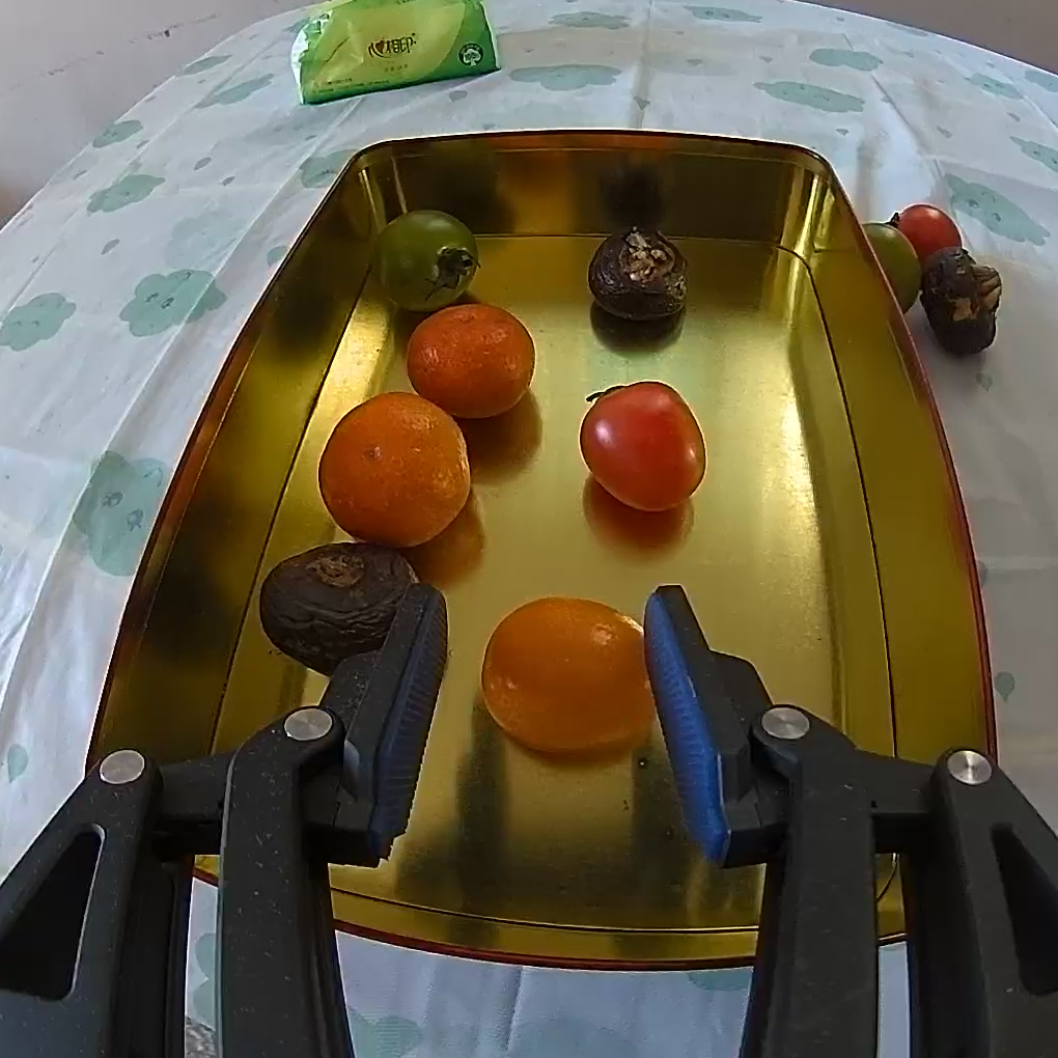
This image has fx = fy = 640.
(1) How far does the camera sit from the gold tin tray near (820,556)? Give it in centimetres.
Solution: about 16.4 centimetres
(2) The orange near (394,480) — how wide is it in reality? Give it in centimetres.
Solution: about 3.8 centimetres
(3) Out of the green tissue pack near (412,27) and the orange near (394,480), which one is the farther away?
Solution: the green tissue pack
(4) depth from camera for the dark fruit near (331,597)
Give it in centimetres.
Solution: about 13.4 centimetres
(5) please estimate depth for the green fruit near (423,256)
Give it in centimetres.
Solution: about 20.5 centimetres
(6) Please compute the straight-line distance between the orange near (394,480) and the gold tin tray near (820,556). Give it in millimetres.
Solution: about 116 millimetres
